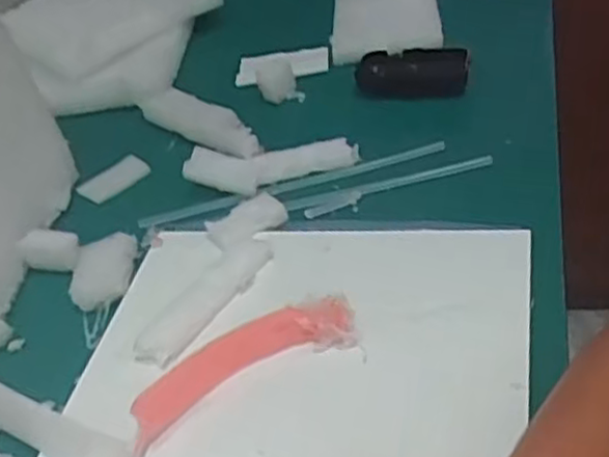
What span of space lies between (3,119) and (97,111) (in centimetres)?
17.7

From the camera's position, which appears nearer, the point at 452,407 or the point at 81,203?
the point at 452,407

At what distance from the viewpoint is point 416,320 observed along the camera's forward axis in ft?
1.620

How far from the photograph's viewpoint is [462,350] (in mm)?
469

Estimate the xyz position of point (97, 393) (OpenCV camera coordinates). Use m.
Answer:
(-0.138, 0.112, 0.516)

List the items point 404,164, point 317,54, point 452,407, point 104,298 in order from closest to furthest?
1. point 452,407
2. point 104,298
3. point 404,164
4. point 317,54

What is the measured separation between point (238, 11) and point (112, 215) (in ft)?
1.136

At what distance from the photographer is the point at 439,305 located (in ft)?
1.640

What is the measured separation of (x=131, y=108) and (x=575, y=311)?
984 millimetres

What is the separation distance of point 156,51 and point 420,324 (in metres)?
0.475

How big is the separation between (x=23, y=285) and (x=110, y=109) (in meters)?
0.240

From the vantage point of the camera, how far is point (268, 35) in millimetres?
870

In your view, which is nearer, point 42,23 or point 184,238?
point 184,238

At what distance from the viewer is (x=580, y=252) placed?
1.253m

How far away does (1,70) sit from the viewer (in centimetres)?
63.3

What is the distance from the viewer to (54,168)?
0.685 m

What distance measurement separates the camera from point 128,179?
0.705 m

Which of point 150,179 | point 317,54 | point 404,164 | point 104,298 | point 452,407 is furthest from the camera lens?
point 317,54

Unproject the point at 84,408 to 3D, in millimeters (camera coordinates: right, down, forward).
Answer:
(-144, 120, 508)

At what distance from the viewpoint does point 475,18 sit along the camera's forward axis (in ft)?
3.146

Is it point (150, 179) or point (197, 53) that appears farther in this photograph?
point (197, 53)

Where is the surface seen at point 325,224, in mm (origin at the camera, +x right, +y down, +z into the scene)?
(18, -3, 598)

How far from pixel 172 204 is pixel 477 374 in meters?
0.322
